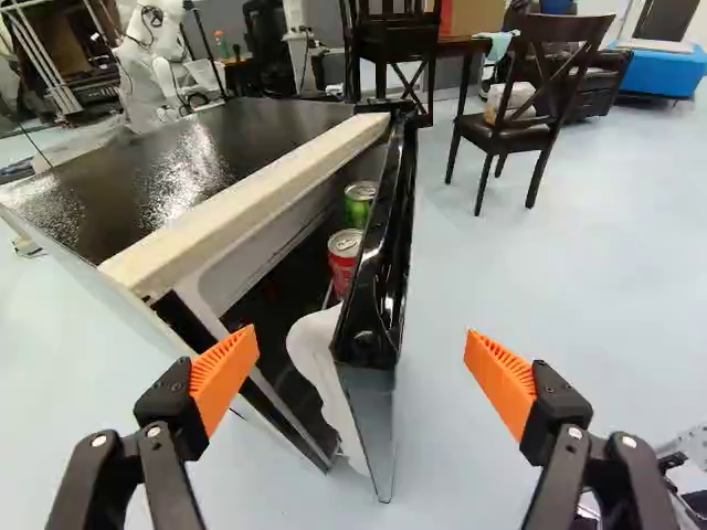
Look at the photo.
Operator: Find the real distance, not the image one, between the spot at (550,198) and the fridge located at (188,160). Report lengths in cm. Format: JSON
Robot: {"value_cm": 199.1}
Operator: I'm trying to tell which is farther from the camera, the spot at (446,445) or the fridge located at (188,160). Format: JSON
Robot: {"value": "spot at (446,445)"}
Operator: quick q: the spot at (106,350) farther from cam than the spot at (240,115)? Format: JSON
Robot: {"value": true}
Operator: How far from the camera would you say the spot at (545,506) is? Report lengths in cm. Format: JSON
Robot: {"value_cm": 7.9}
